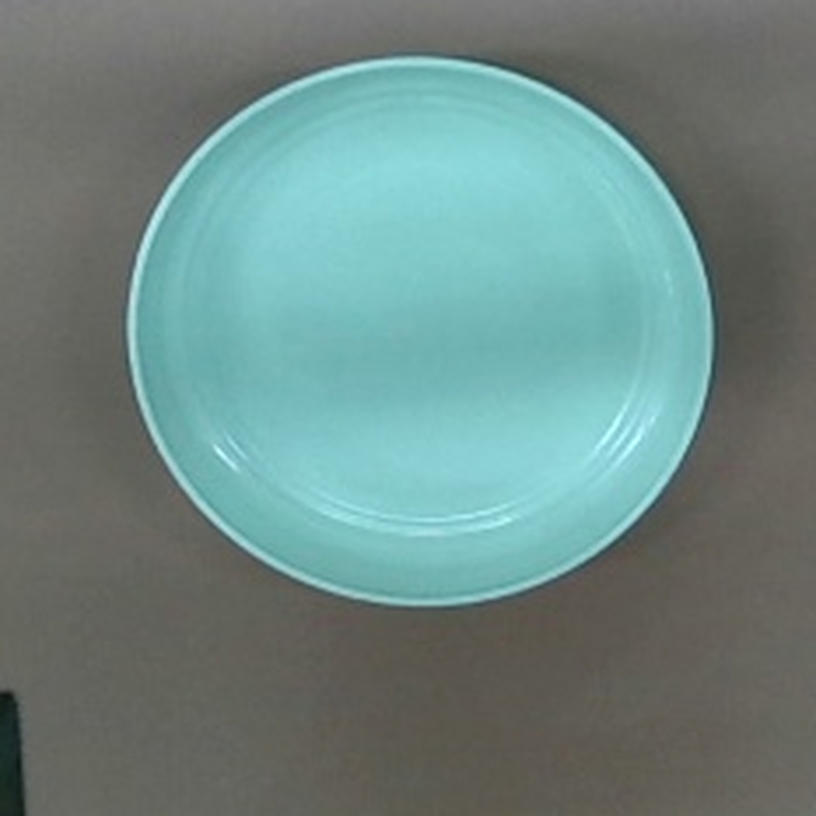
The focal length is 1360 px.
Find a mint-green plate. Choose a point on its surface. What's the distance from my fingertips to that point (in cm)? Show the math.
Where the fingertips would meet: pixel (426, 720), depth ≈ 16.4 cm
Mint-green plate: pixel (418, 299), depth ≈ 48.1 cm
Ahead = object depth - fingertip depth = 48.1 - 16.4 = 31.7 cm
Right of the fingertips ≈ -2.3 cm
Down from the fingertips ≈ -3.0 cm
Distance = √(ahead² + right² + down²) = √(31.7² + (-2.3)² + (-3.0)²) = 31.9 cm
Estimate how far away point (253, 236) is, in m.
0.473
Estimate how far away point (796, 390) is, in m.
0.494
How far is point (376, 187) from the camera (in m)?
0.470
